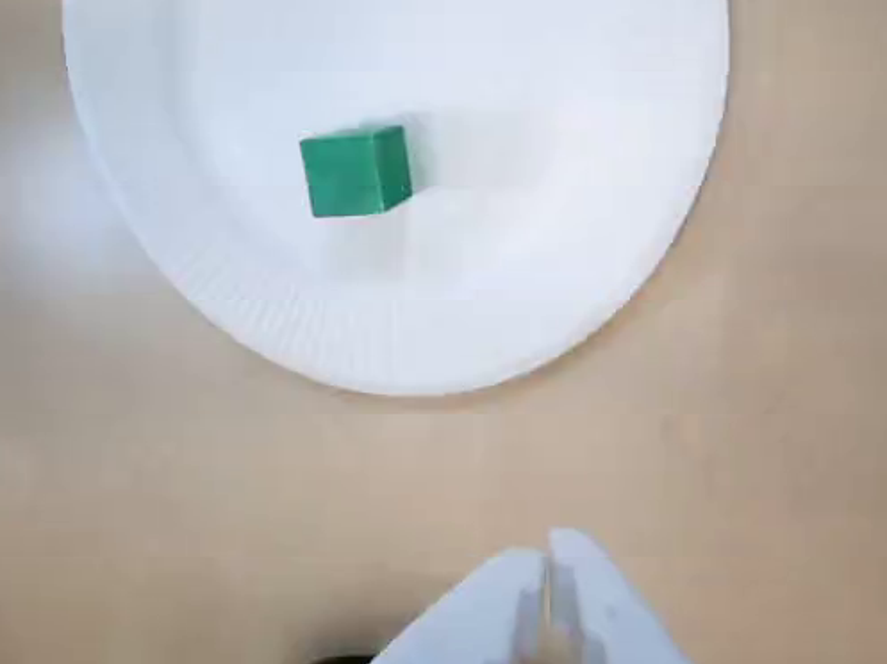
How wide does the cube measure, in millimeters?

30 millimeters.

Looking at this photo, what's the depth of the dish, in millimeters?

163 millimeters.

